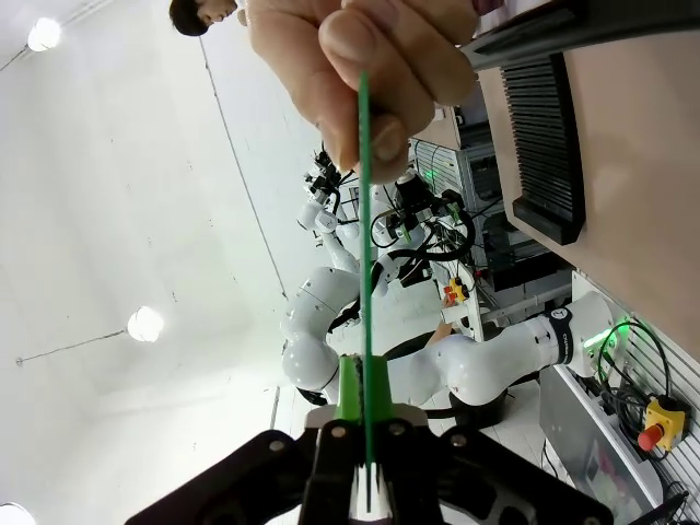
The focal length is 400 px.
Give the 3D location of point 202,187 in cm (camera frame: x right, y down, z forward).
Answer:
(-195.9, -110.1, 485.1)

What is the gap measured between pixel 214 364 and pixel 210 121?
3171 millimetres

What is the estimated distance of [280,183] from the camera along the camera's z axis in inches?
197.66

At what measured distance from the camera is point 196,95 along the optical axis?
437.1cm

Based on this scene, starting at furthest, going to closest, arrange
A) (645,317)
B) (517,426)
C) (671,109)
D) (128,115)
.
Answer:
(128,115), (517,426), (645,317), (671,109)

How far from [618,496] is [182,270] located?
5490mm

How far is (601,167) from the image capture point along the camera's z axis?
448 mm

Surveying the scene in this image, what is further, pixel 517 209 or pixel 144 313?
pixel 144 313

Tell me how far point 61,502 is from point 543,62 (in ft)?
17.176

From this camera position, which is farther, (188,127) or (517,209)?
(188,127)

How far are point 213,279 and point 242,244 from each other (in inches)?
26.60

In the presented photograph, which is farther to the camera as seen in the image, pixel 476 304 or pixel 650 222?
pixel 476 304

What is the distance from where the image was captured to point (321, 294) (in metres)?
0.844

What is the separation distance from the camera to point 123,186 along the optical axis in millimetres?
4595

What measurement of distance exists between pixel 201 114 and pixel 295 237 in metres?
2.099

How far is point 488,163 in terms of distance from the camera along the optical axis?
1.896 metres

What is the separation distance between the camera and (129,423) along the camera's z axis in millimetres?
4140

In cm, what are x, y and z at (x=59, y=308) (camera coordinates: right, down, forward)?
(-440.9, 56.8, 477.6)

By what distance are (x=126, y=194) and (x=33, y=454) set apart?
376.3cm

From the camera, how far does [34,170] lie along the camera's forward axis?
13.617 feet

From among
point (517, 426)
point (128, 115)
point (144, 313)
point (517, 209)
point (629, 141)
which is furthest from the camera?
point (128, 115)

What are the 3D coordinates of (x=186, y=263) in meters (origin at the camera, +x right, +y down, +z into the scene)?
(-2.317, -0.116, 5.190)

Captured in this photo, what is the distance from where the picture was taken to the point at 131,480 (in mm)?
3250
